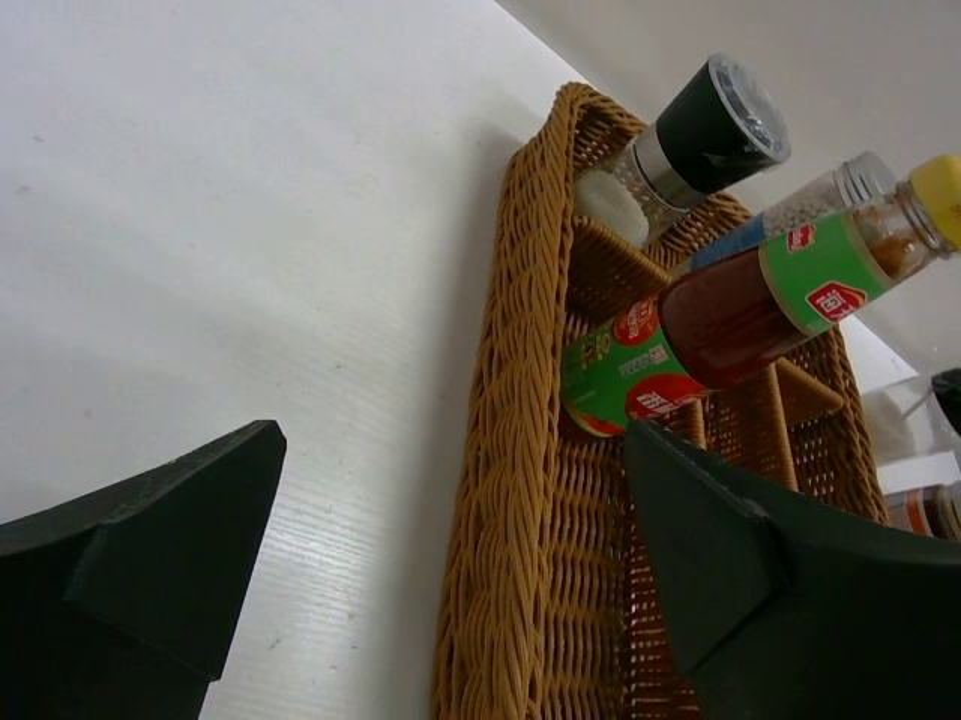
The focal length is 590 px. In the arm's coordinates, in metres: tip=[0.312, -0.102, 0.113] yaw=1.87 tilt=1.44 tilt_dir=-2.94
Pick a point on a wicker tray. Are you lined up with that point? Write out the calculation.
Wicker tray: pixel (529, 521)
Spot straight below the gripper: (298, 522)
Gap right in the image ≈ 0.059 m
Gap up in the image ≈ -0.005 m
Image right, in the arm's axes = (cos(yaw), sin(yaw)) = (cos(1.87), sin(1.87)) = (-0.295, 0.956)
Image up, in the arm's axes = (-sin(yaw), cos(yaw)) = (-0.956, -0.295)
Move = gap right × image right + gap up × image up = 0.059 × (-0.295, 0.956) + (-0.005) × (-0.956, -0.295) = (-0.013, 0.058) m
Target = tip + move = (0.312, -0.102) + (-0.013, 0.058) = (0.299, -0.044) m
Distance to move = √((-0.013)² + 0.058²) = 0.059 m
Lined up (within 0.02 m)? 0.059 ≥ 0.02, so no
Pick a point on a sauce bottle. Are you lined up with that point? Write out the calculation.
Sauce bottle: pixel (695, 338)
Spot straight below the gripper: (298, 522)
Gap right in the image ≈ 0.116 m
Gap up in the image ≈ 0.070 m
Image right, in the arm's axes = (cos(yaw), sin(yaw)) = (cos(1.87), sin(1.87)) = (-0.295, 0.956)
Image up, in the arm's axes = (-sin(yaw), cos(yaw)) = (-0.956, -0.295)
Move = gap right × image right + gap up × image up = 0.116 × (-0.295, 0.956) + 0.070 × (-0.956, -0.295) = (-0.101, 0.090) m
Target = tip + move = (0.312, -0.102) + (-0.101, 0.090) = (0.211, -0.012) m
Distance to move = √((-0.101)² + 0.090²) = 0.135 m
Lined up (within 0.02 m)? 0.135 ≥ 0.02, so no
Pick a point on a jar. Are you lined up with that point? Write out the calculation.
Jar: pixel (859, 180)
Spot straight below the gripper: (298, 522)
Gap right in the image ≈ 0.211 m
Gap up in the image ≈ 0.175 m
Image right, in the arm's axes = (cos(yaw), sin(yaw)) = (cos(1.87), sin(1.87)) = (-0.295, 0.956)
Image up, in the arm's axes = (-sin(yaw), cos(yaw)) = (-0.956, -0.295)
Move = gap right × image right + gap up × image up = 0.211 × (-0.295, 0.956) + 0.175 × (-0.956, -0.295) = (-0.230, 0.150) m
Target = tip + move = (0.312, -0.102) + (-0.230, 0.150) = (0.082, 0.048) m
Distance to move = √((-0.230)² + 0.150²) = 0.275 m
Lined up (within 0.02 m)? 0.275 ≥ 0.02, so no
